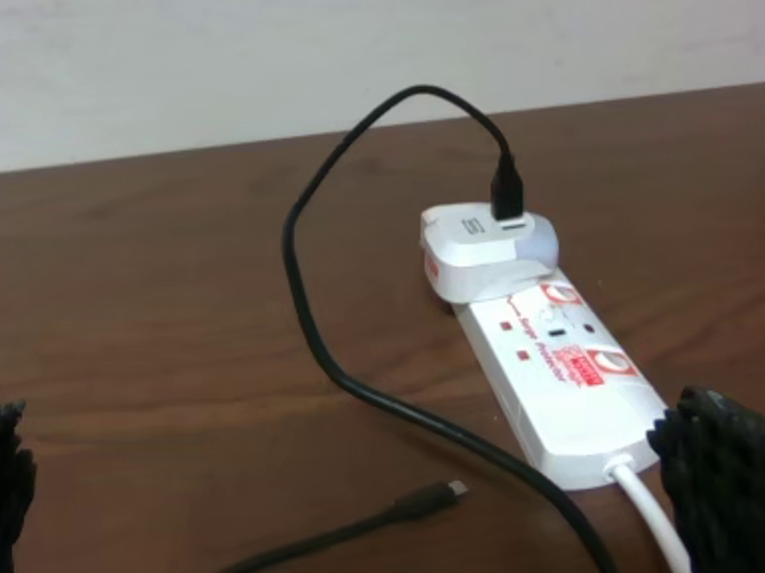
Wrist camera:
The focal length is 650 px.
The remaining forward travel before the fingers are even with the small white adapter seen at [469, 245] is 23.6 centimeters.
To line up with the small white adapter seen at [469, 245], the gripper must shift right.
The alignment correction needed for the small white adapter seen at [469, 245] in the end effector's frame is 7.5 centimeters to the right and 8.3 centimeters down.
